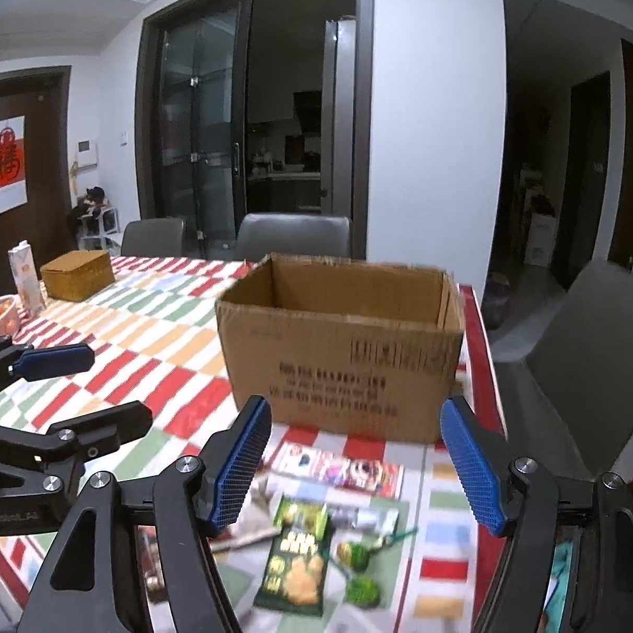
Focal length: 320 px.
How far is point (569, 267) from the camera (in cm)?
269.1
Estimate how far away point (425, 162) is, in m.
1.290
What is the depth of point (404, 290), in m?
0.395
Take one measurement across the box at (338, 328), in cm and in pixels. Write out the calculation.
Physical size ≈ 20.3 cm
Edge pixels: (328, 431), (346, 260)
Apparent size = √((346 - 328)² + (431 - 260)²) = 172 px
